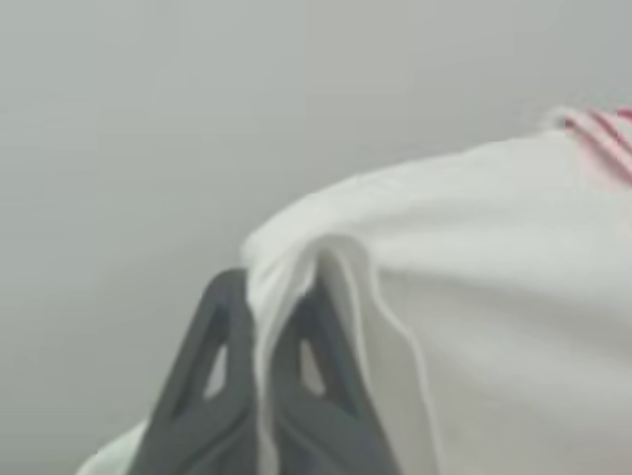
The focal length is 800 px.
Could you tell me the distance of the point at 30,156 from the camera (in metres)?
0.46

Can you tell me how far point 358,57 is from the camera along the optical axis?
1.497 feet

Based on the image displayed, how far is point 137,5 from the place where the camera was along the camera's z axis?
0.43 meters

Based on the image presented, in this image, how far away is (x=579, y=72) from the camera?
47.7cm

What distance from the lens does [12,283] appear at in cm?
49.4

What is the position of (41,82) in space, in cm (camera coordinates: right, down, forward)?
(-15.4, -8.7, 44.0)

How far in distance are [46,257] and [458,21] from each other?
0.28 m

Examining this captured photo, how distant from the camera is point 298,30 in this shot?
0.45 metres

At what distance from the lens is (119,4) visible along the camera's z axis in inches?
16.79

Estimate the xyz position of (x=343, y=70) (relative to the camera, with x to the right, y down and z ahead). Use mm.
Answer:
(15, -96, 459)

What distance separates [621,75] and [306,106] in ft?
0.63

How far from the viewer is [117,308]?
0.51m

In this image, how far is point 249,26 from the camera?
44.1 centimetres

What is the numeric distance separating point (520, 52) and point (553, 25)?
24 mm

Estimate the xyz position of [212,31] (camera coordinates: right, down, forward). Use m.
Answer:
(-0.059, -0.114, 0.439)

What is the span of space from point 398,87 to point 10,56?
0.22 metres
